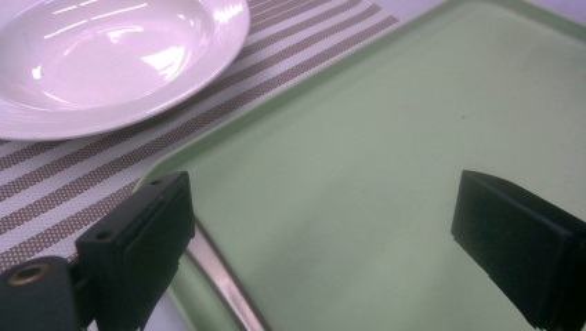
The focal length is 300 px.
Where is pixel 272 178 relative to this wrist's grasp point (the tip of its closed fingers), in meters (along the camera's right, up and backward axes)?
(-0.022, 0.000, -0.066)

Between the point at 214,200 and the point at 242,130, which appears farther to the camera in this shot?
the point at 242,130

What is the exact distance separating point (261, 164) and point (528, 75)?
23.2cm

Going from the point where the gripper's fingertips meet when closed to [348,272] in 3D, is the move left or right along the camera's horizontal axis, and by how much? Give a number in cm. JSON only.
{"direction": "right", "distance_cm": 1.9}

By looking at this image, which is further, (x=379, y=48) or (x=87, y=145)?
(x=379, y=48)

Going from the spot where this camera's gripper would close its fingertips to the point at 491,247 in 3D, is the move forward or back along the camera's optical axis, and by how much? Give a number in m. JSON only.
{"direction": "back", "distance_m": 0.034}

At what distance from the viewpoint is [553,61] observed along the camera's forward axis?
0.255 meters

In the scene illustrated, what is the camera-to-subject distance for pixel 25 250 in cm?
15.3

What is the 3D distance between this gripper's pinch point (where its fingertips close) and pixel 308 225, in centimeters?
5.7

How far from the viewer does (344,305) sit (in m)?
0.144

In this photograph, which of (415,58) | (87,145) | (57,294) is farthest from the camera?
(415,58)

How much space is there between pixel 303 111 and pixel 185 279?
12.8cm

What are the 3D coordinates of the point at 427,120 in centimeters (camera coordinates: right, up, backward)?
(9.4, 3.2, -21.0)

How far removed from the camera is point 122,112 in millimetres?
173

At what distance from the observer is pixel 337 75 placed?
0.747 ft

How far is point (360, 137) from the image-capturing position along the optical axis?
19.9cm

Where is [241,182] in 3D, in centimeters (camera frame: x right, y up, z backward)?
(-3.1, -1.0, -17.7)

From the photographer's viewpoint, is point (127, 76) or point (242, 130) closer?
point (242, 130)

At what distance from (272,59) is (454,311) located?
0.207 m

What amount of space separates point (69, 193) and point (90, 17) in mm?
165

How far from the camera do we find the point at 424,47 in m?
0.256

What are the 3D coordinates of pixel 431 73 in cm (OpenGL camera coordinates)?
(11.0, 7.3, -23.8)

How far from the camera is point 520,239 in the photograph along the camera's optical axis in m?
0.071

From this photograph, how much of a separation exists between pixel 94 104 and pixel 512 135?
290 mm

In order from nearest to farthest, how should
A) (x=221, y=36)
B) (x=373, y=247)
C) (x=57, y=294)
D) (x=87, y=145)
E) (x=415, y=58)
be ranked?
(x=57, y=294)
(x=373, y=247)
(x=87, y=145)
(x=221, y=36)
(x=415, y=58)

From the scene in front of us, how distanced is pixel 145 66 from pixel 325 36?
150 mm

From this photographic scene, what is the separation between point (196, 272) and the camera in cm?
14.9
